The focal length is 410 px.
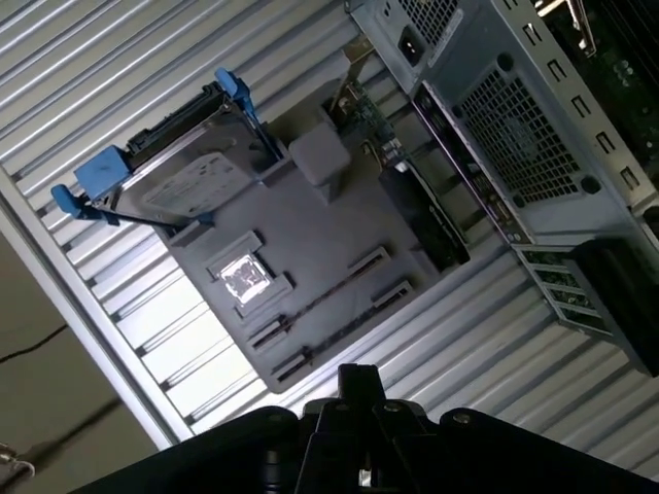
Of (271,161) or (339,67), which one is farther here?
(339,67)

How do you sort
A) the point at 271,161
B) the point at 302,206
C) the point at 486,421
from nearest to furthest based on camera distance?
the point at 486,421 < the point at 271,161 < the point at 302,206

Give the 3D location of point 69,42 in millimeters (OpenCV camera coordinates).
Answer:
(-240, -192, 370)

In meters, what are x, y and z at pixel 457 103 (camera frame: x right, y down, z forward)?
(0.093, -0.108, 0.295)

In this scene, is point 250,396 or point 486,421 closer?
point 486,421

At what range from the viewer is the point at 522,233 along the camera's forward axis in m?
0.327

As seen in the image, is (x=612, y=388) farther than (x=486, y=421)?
Yes

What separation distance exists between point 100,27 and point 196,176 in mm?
223

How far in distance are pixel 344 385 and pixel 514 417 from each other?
30.9 centimetres

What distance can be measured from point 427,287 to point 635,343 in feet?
0.531

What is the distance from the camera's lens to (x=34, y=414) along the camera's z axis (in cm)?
110.8

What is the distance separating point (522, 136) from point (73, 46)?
0.393 metres

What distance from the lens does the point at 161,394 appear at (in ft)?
1.240

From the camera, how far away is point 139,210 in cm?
26.2

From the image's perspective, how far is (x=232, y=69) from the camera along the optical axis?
1.219 ft

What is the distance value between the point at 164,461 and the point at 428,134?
34.9 centimetres

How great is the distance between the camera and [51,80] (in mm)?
371

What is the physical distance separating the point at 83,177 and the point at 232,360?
0.714 ft

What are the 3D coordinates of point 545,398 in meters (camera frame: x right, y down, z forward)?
(0.202, 0.139, 0.379)

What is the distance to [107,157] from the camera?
8.52 inches

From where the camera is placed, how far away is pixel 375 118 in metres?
0.301

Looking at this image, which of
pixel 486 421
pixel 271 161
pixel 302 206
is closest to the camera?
pixel 486 421

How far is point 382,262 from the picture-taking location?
1.146 ft
